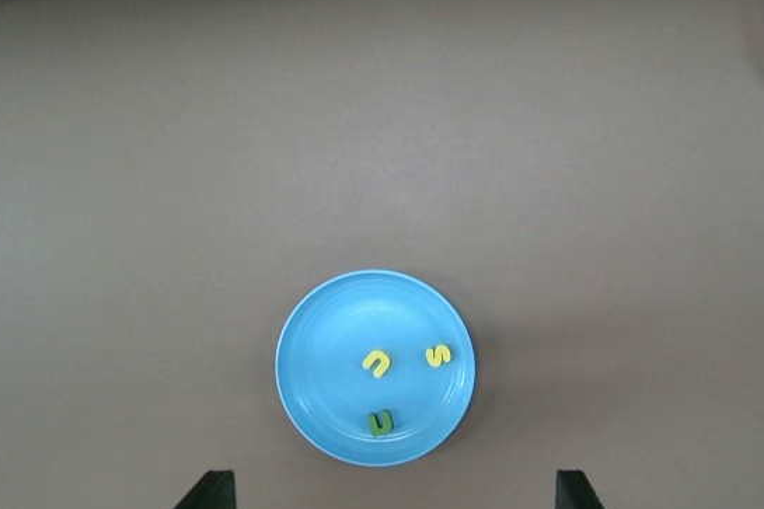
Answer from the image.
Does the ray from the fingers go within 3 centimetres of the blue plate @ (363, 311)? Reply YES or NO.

NO.

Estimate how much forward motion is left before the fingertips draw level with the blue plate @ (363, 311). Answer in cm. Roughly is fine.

39

